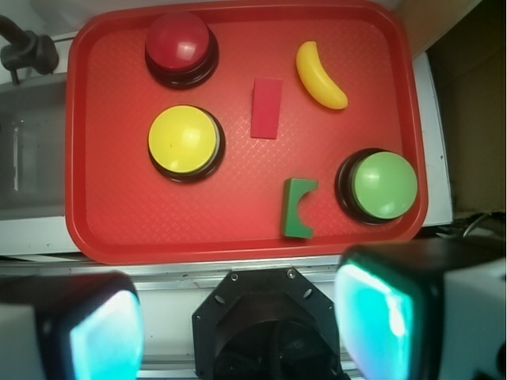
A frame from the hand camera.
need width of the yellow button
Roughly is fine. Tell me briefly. roughly 69 millimetres
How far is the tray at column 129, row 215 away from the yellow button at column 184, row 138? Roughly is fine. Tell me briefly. Roughly 110 millimetres.
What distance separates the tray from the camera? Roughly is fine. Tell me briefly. Estimated at 291 millimetres.
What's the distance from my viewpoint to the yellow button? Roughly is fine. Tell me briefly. The camera is 260 millimetres from the yellow button.
